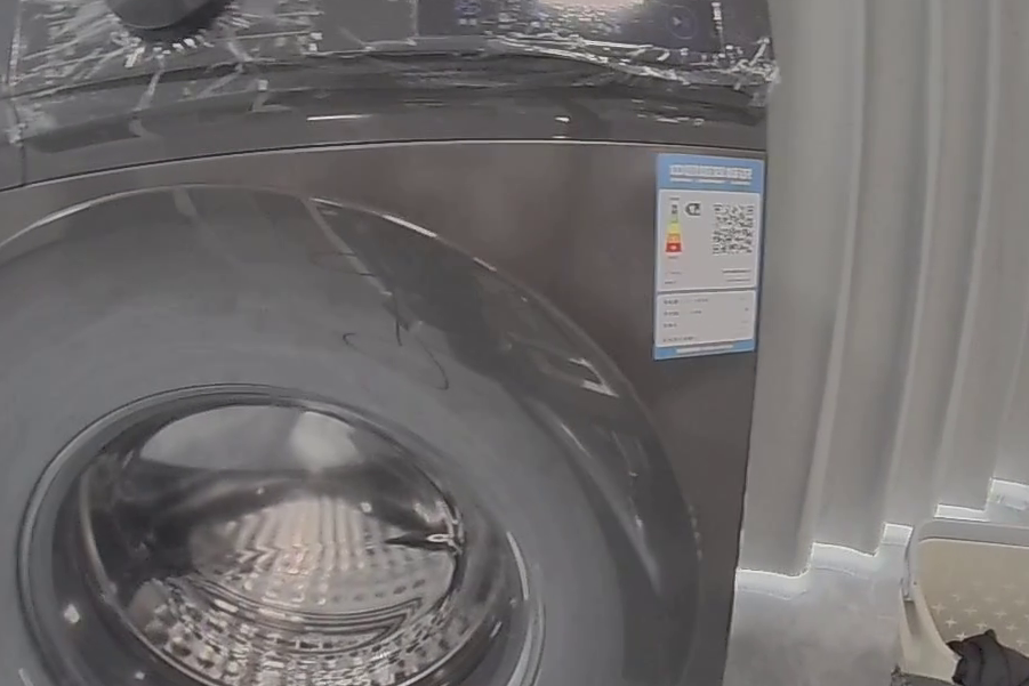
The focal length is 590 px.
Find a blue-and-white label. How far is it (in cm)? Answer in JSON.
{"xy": [708, 195], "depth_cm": 30.3}
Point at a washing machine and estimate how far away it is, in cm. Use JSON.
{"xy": [267, 293], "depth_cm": 22.3}
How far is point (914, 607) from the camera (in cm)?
49.8
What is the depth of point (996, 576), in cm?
60.3
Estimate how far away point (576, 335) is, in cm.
26.2
